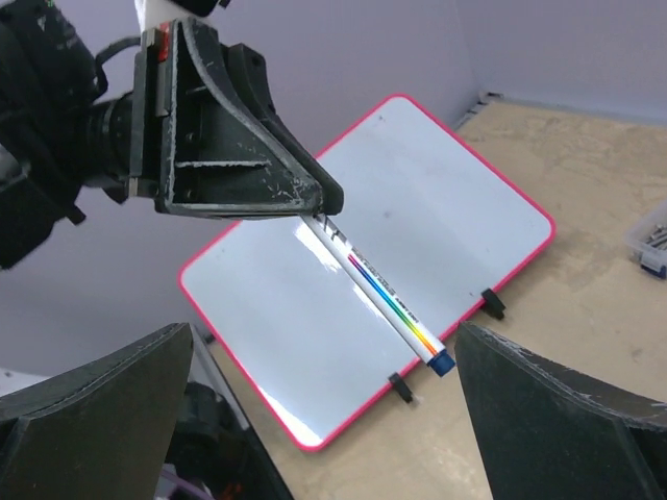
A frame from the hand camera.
What advance is still needed to bring the fingertips level with the black clip located at <494, 307>?
24.0cm
How far must the jaws travel forward to reach the level of the blue marker cap?
0.8cm
Relative to my gripper, is the black clip located at <494, 307> on the left or the right?
Right
how far is the blue marker cap off the gripper centerline, left or right?
Right by 4.7cm
